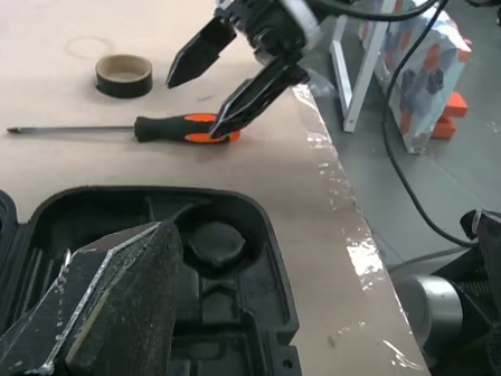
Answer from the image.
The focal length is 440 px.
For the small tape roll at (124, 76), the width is 4.4 cm.
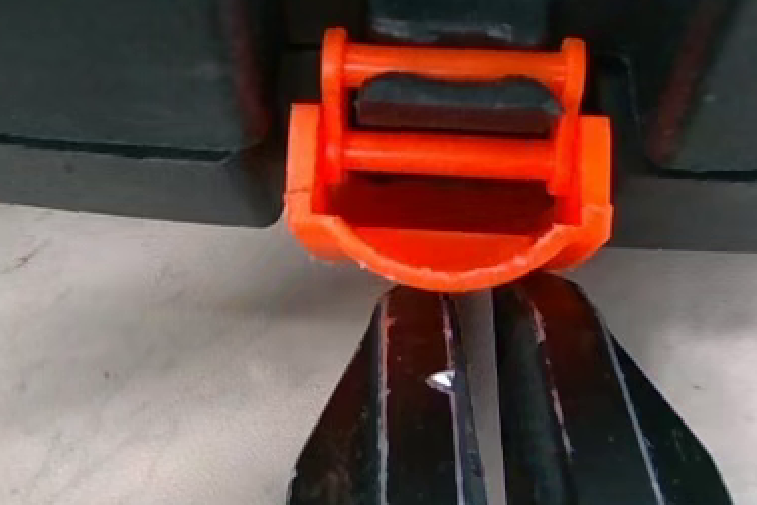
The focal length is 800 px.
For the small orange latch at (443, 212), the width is 2.8 cm.
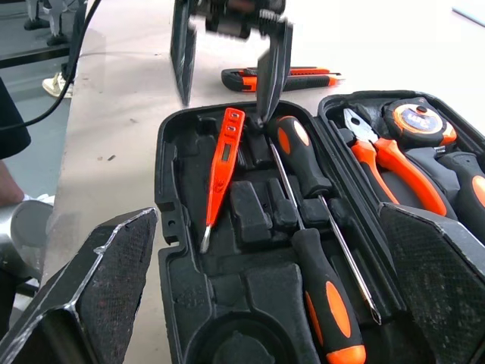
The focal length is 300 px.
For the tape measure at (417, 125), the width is 5.2 cm.
